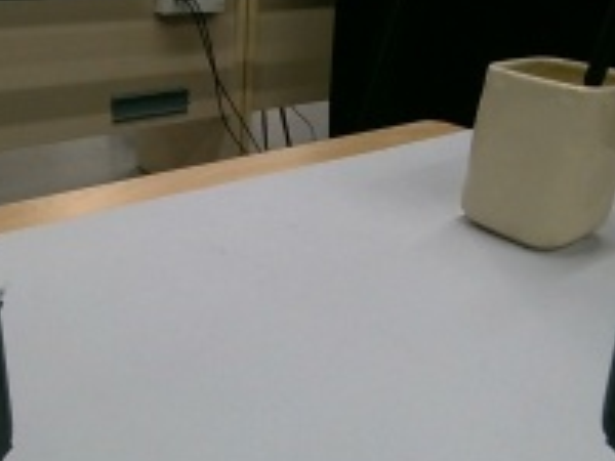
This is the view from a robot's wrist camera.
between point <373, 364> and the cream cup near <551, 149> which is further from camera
the cream cup near <551, 149>
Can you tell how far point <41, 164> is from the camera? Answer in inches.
88.0 inches
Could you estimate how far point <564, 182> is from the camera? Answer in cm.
43.3 centimetres
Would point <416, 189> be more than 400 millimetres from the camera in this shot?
yes
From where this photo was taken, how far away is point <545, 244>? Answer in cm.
45.3 centimetres
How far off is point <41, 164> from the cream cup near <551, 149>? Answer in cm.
210.4 centimetres
